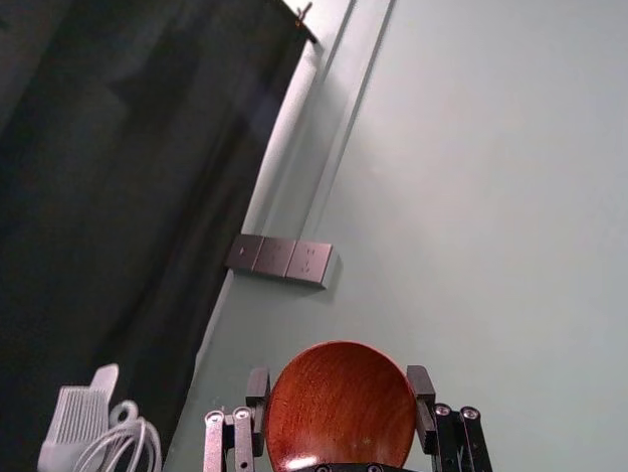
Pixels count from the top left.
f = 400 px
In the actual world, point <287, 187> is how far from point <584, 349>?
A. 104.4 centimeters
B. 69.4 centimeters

B.

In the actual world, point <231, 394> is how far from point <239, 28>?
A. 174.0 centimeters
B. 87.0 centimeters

B.

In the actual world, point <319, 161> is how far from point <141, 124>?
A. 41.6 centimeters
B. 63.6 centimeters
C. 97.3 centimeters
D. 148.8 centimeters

A.

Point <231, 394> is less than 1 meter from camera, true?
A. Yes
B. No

A.

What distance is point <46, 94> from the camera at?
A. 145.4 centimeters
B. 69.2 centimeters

B.

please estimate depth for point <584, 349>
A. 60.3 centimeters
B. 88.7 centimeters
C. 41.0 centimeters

A.

